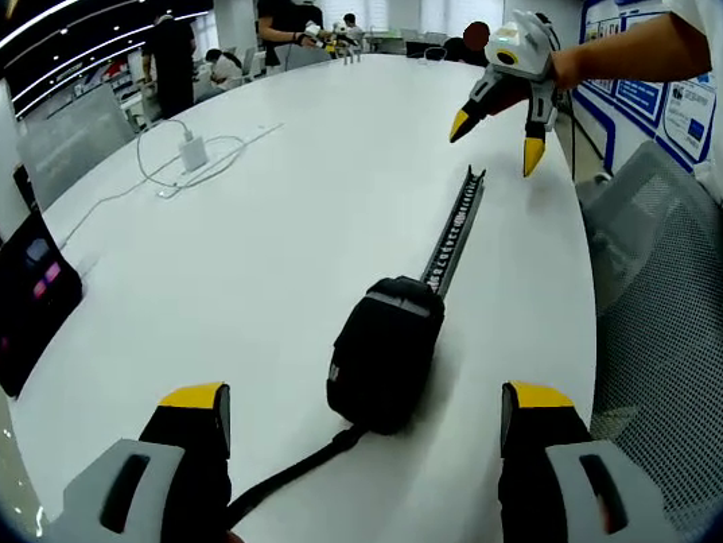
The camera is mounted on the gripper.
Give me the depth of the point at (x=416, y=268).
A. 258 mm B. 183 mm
A. 258 mm
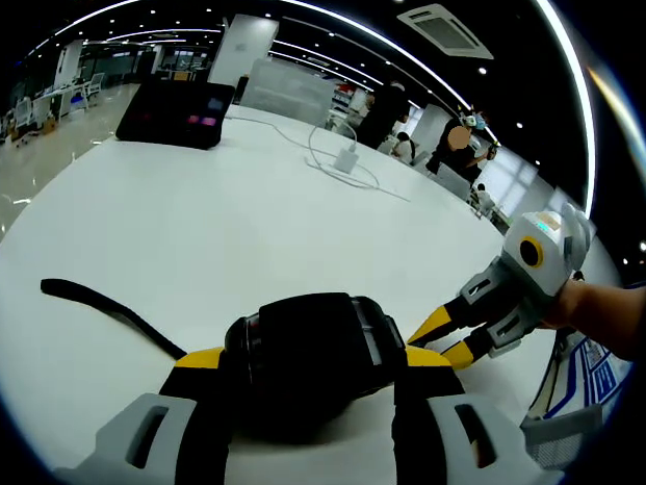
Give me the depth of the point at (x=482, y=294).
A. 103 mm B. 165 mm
B. 165 mm
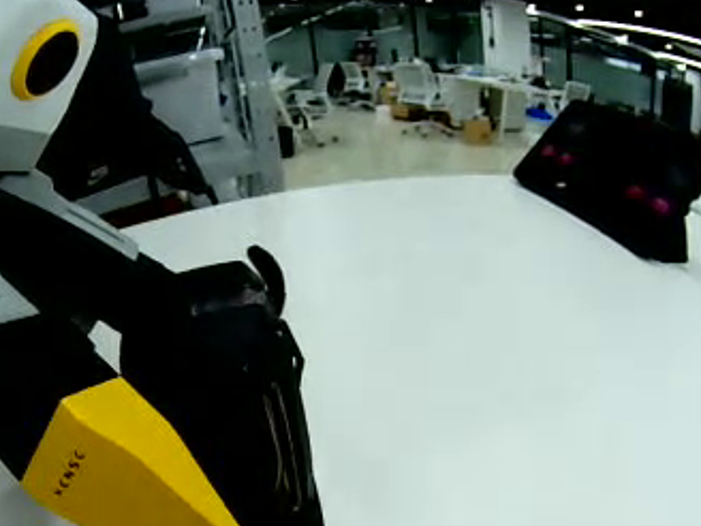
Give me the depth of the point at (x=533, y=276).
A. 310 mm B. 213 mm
A. 310 mm
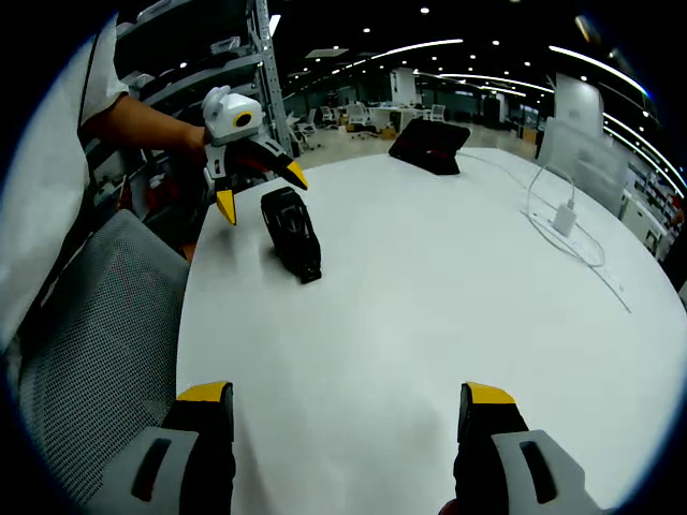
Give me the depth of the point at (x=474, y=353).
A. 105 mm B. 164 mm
B. 164 mm
